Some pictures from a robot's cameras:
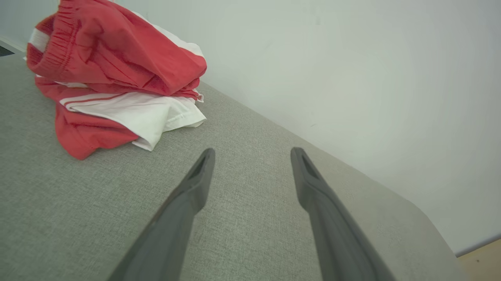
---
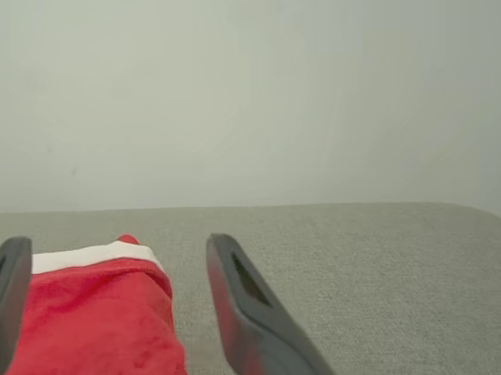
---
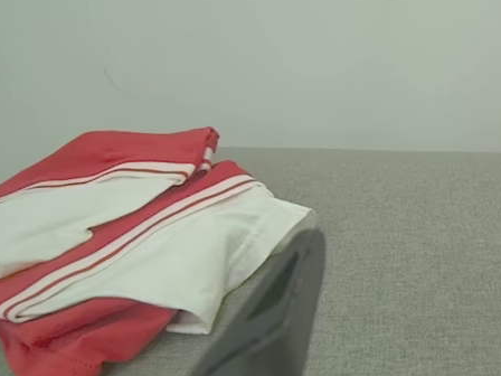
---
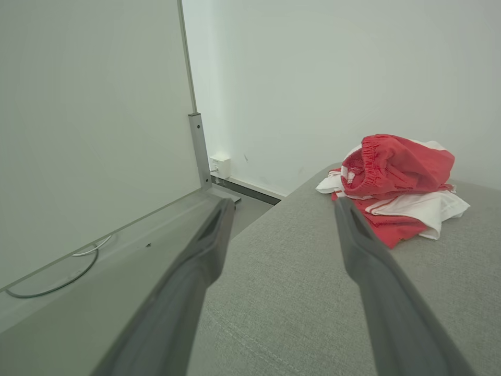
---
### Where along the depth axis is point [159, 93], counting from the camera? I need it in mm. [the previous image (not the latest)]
Approx. 710 millimeters.

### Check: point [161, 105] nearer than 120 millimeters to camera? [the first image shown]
No.

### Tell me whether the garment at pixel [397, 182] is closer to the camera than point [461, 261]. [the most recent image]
No.

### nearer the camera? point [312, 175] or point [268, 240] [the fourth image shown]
Point [268, 240].

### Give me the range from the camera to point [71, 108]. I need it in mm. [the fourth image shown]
Approx. 696 millimeters.

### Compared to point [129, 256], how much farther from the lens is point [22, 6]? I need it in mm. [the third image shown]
Approx. 386 millimeters.

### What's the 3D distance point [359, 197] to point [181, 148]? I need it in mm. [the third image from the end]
Approx. 265 millimeters.

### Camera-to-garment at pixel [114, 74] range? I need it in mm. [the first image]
Approx. 192 millimeters.

